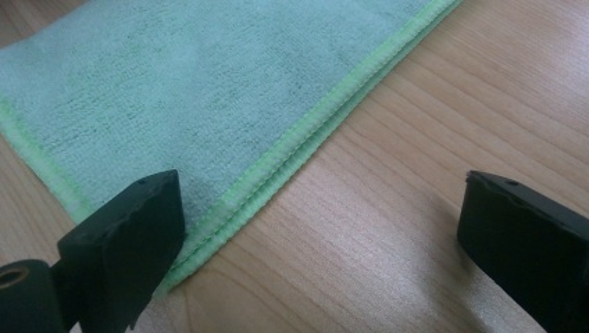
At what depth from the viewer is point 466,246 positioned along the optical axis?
9.2cm

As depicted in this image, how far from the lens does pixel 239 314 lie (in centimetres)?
8.8

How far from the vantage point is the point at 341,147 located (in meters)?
0.112

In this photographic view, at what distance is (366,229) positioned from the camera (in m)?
0.098

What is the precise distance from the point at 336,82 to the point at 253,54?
36 millimetres

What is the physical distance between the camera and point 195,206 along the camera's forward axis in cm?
9.6

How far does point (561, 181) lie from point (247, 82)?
0.119 meters

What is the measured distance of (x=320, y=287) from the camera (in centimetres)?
9.1

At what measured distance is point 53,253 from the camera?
3.81 inches

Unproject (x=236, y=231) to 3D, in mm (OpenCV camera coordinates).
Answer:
(-19, 21, 98)

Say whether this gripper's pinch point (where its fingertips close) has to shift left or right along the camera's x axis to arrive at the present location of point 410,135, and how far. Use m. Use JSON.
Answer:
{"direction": "right", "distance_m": 0.035}

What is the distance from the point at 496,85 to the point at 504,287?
89 mm

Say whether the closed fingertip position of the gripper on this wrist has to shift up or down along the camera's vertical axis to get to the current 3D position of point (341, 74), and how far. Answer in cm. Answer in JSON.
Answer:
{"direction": "up", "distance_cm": 4.3}

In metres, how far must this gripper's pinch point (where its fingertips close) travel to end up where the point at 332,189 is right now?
0.009

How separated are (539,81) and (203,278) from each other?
152mm

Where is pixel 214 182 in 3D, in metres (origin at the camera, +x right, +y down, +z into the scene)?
(-0.025, 0.005, 0.097)

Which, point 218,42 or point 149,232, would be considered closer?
point 149,232

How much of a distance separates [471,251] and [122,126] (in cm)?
11.5

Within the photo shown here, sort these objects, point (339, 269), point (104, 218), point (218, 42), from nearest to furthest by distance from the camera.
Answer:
1. point (104, 218)
2. point (339, 269)
3. point (218, 42)

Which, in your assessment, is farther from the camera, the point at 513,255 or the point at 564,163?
the point at 564,163

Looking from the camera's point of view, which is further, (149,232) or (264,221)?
(264,221)

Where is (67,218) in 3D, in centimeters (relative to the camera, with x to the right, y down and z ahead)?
(-7.5, 1.7, 9.9)

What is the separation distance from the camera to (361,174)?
0.107 metres

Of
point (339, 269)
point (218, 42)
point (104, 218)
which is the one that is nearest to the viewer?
point (104, 218)

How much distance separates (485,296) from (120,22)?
17.1cm

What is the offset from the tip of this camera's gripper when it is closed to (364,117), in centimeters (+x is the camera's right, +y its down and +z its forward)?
(1.9, -2.6, 0.6)

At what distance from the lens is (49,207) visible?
10.4 centimetres
